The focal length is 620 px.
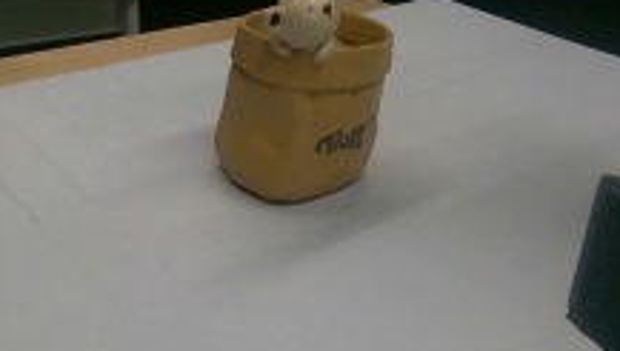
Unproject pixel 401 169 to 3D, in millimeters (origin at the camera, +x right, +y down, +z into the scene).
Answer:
(50, -2, 359)

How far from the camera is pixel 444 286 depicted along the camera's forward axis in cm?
27.1

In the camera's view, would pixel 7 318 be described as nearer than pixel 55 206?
Yes

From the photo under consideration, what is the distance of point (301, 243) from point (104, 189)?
0.335ft

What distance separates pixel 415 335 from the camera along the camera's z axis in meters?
0.242

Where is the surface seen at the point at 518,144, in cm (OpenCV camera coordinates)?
(12.9, -1.8, 41.0)

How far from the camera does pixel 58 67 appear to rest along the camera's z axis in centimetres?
47.2

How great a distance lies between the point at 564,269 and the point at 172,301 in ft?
0.588

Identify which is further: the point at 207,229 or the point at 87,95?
the point at 87,95

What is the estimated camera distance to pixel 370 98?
307 millimetres

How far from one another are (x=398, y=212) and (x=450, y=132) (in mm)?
112

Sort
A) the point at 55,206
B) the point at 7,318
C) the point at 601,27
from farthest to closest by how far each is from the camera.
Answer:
1. the point at 601,27
2. the point at 55,206
3. the point at 7,318

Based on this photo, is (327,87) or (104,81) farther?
(104,81)

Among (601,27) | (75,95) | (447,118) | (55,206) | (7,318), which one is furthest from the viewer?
(601,27)

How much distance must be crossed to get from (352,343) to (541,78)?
1.172 ft

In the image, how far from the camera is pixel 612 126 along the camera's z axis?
453mm

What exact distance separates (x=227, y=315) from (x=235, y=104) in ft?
0.364

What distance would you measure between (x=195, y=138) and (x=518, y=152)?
197mm

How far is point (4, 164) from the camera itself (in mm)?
308

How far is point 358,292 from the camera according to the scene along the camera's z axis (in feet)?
0.849

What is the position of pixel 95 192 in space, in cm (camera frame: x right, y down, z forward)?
(-10.5, 0.8, 29.5)

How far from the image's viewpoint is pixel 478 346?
0.241 m

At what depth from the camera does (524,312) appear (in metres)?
0.264
